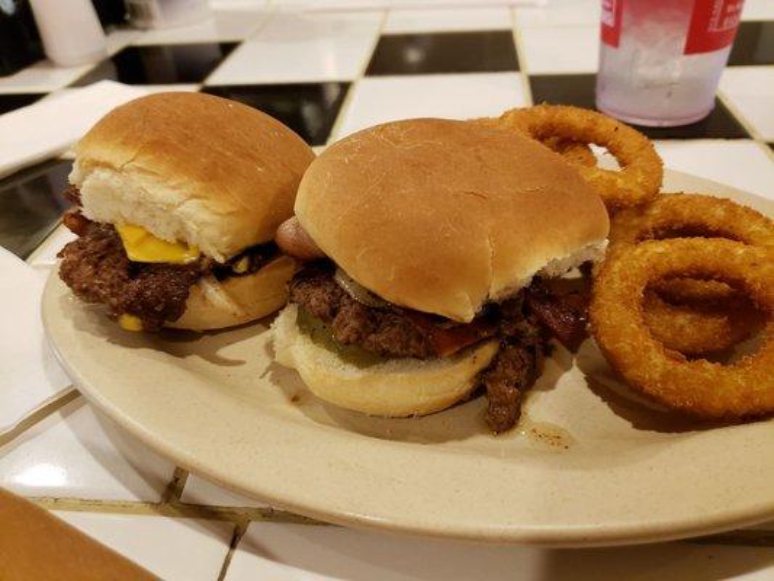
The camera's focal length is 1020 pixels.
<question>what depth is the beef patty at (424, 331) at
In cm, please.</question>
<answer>31.9cm</answer>
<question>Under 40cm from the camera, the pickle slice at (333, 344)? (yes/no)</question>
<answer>yes</answer>
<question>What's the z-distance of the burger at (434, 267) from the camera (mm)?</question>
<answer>306mm</answer>
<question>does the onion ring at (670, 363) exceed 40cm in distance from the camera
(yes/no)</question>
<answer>no</answer>
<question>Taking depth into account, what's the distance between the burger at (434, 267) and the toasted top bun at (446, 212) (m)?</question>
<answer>0.019m</answer>
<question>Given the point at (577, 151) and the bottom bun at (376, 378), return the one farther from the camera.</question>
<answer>the point at (577, 151)</answer>
